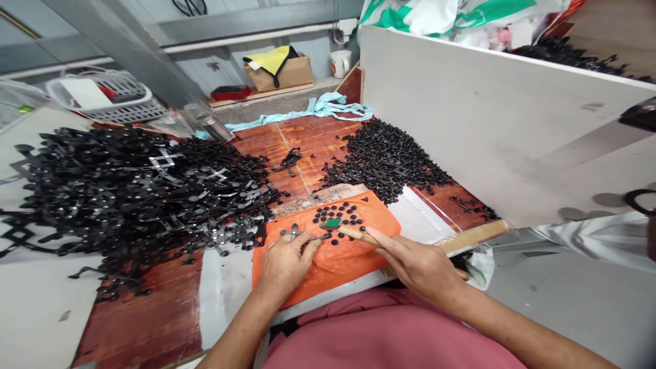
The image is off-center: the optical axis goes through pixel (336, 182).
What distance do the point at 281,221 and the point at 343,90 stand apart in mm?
702

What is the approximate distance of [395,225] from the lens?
357mm

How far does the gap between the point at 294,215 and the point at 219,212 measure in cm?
20.8

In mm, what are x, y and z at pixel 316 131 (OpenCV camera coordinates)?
(-78, -267, 631)

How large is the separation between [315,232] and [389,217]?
17.5 cm

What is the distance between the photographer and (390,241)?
0.785 ft

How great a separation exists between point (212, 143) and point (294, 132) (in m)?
0.298

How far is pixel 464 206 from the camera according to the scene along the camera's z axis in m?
0.399

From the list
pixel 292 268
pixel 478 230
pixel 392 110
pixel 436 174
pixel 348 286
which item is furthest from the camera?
pixel 392 110

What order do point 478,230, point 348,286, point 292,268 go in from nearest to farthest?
1. point 292,268
2. point 348,286
3. point 478,230

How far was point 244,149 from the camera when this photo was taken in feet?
2.030

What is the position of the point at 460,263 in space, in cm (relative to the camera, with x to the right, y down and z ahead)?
(63.5, 55.1, 82.4)

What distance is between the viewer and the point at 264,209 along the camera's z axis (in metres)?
0.400

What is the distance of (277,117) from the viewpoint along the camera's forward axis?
0.684 m

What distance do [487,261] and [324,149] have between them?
3.457ft

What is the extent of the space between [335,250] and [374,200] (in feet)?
0.579

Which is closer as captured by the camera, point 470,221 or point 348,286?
point 348,286

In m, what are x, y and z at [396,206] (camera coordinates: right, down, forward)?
(0.154, 0.081, 0.411)

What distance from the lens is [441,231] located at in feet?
1.186

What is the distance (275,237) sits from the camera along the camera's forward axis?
1.212 feet

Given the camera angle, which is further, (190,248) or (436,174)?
(436,174)

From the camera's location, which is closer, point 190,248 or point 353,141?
point 190,248

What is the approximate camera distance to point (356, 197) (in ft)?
1.332
